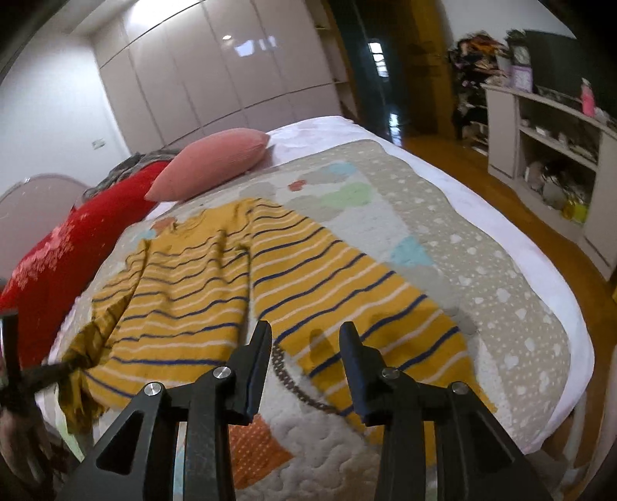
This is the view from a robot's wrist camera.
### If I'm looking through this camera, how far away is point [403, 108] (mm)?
It's roughly 2386 mm from the lens.

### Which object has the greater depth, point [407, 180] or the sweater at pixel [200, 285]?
That's point [407, 180].

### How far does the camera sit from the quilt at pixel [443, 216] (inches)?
It's 10.4 in away.

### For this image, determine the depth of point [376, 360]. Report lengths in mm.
Around 84 mm.

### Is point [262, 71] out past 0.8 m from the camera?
yes

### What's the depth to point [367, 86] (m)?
It's roughly 2.217 m from the lens.

